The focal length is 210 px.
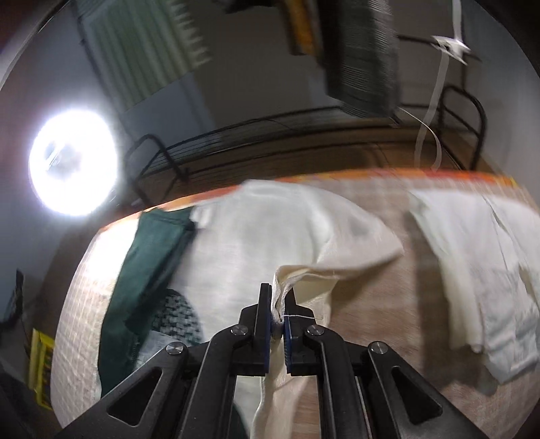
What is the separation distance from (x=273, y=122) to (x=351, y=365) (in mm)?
873

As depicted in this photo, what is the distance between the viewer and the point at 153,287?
0.788ft

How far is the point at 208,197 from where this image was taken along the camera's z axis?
0.35 metres

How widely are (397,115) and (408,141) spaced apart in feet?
1.11

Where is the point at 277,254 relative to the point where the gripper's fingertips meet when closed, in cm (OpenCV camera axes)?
(0.4, -1.4, 10.6)

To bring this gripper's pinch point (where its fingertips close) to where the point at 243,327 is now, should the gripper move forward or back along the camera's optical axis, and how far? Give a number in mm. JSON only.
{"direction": "back", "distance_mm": 44}

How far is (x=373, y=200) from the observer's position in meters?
0.24

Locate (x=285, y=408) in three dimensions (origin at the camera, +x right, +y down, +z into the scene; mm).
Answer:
(11, 146, 129)

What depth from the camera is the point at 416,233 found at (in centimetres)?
19.7

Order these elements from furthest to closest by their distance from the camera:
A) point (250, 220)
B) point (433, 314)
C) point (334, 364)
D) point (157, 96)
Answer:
point (157, 96)
point (250, 220)
point (433, 314)
point (334, 364)

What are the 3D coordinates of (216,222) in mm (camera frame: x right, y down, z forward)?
(-83, -18, 300)

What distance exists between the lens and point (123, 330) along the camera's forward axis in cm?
21.1

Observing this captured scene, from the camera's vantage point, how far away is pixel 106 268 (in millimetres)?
326

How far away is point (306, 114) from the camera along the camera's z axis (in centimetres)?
73.2

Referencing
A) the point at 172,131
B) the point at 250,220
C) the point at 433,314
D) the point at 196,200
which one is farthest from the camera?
the point at 172,131

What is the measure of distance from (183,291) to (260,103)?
3.908ft

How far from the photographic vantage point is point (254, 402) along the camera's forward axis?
14.1 centimetres

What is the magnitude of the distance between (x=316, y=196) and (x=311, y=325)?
20.2cm

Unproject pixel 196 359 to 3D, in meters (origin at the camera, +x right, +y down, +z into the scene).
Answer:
(-0.031, 0.050, 0.069)

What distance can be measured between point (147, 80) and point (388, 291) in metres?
0.88

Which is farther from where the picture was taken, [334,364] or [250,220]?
[250,220]

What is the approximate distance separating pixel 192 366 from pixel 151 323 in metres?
0.20

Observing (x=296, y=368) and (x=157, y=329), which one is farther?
(x=157, y=329)

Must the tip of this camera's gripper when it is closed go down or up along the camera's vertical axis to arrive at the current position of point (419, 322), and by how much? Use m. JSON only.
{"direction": "down", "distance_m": 0.044}

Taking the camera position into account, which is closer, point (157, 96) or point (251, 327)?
point (251, 327)

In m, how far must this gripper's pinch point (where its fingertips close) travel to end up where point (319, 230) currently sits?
0.12

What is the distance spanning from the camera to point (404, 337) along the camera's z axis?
0.14 m
